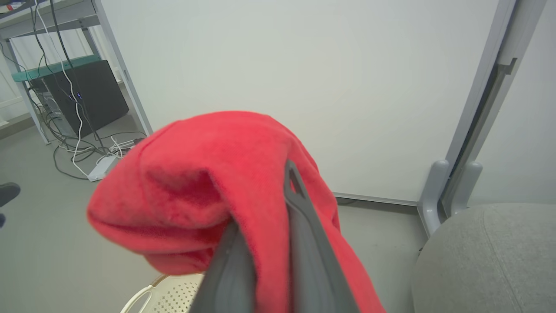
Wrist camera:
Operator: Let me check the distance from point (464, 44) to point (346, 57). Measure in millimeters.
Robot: About 235mm
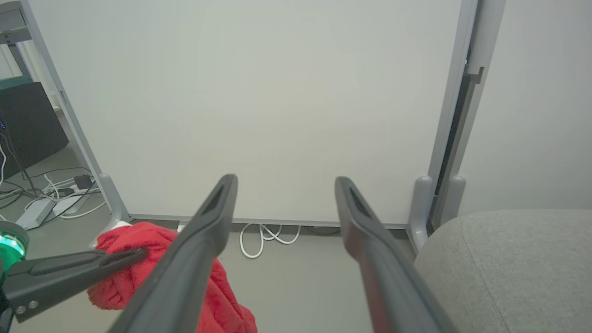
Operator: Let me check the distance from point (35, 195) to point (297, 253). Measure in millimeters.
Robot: About 1334mm
